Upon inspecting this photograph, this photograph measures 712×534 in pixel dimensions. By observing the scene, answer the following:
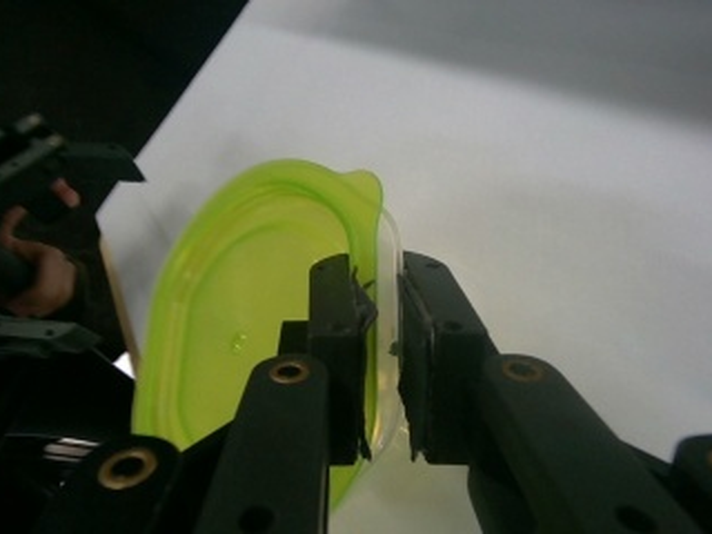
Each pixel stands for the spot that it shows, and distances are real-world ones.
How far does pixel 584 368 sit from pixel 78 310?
0.318m

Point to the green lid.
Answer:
(239, 323)

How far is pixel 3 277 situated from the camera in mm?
267

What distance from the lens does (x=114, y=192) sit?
0.424 metres

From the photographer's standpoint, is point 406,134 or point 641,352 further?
point 406,134

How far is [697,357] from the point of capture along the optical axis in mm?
121

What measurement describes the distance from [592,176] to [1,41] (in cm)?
115.3

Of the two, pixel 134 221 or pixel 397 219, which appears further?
pixel 134 221

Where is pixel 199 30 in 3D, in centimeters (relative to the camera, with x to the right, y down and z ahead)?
(-36.5, -55.2, 110.3)

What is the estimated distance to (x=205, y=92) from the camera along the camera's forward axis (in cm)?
37.6

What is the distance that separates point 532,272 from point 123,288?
0.287m

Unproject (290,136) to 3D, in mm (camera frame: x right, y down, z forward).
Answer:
(-38, -74, 274)

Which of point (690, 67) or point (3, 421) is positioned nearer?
point (690, 67)

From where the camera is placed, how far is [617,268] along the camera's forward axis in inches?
5.51

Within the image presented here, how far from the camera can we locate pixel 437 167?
19.7 cm

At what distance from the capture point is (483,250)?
0.553ft

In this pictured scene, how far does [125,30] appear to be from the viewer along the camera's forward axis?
3.360ft

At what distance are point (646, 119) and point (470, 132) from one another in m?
0.061
